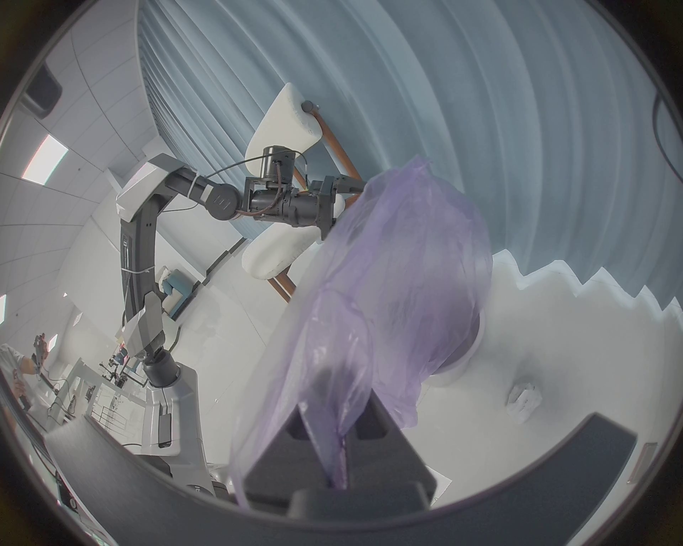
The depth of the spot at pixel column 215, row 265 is 2.9 meters.
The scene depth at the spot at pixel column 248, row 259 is 0.4 meters.
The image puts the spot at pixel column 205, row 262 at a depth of 2.8 meters.
